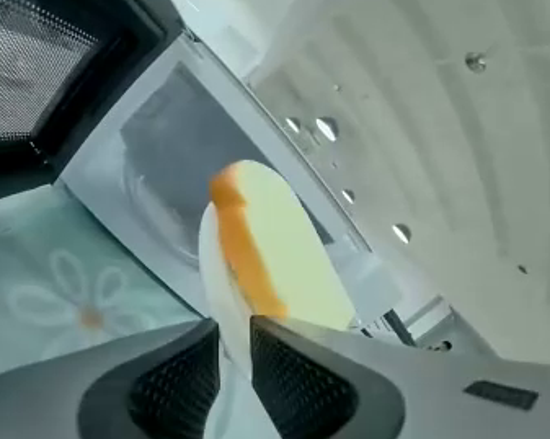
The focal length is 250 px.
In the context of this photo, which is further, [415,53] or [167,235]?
[415,53]

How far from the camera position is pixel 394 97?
3432 mm

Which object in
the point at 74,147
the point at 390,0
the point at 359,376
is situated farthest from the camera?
the point at 390,0

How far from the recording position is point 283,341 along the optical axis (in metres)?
0.09

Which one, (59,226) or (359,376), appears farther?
(59,226)

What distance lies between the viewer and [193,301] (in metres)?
0.32

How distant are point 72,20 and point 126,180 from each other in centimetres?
24.0

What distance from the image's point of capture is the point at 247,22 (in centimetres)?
368.6

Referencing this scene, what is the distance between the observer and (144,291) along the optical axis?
0.919ft

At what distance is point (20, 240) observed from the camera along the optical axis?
16.1 cm

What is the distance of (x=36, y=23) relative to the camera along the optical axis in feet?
0.24

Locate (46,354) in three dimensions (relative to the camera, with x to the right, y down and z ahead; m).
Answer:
(-0.176, 0.115, 0.133)

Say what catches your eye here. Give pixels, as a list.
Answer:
- round white plate (230, 281)

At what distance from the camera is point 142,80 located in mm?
208

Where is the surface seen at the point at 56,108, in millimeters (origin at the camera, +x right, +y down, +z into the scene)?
(-188, -97, 150)

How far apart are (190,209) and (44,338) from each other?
268 millimetres

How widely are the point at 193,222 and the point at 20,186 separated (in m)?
0.25

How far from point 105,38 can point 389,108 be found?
14.306 feet
